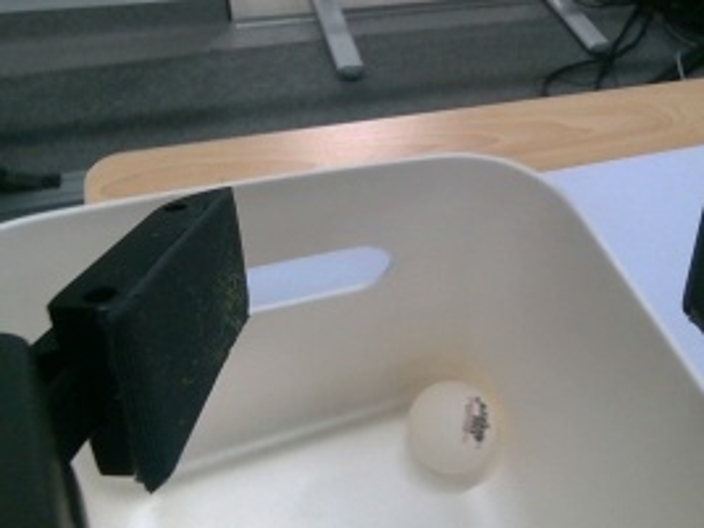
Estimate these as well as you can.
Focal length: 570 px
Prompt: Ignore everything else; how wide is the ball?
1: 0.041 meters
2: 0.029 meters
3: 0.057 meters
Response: 1

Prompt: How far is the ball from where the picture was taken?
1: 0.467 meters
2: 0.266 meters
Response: 2

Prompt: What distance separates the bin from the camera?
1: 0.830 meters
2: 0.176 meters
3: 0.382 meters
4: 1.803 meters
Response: 2

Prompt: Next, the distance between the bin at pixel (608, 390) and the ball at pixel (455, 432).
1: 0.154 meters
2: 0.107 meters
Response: 2

